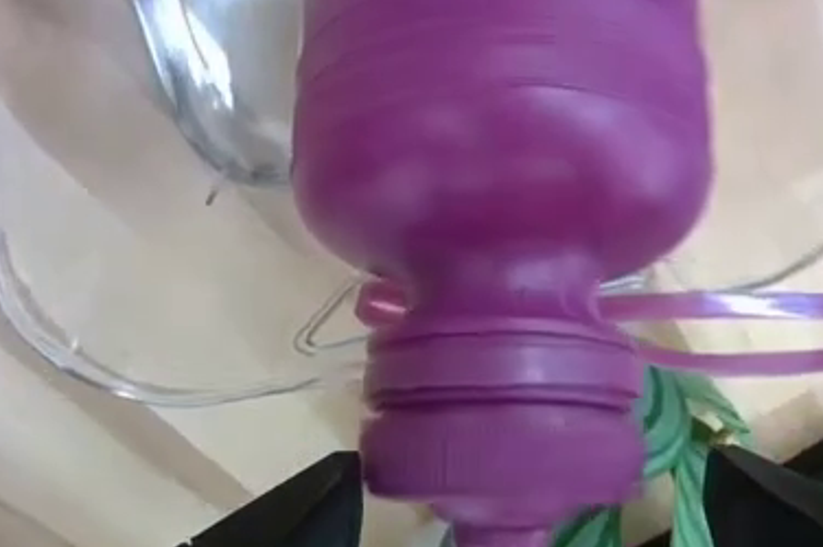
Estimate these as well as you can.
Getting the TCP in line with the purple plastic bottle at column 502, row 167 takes 0.007 meters to the left and 0.048 meters up.
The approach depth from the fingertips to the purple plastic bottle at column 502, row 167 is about 0.008 meters.
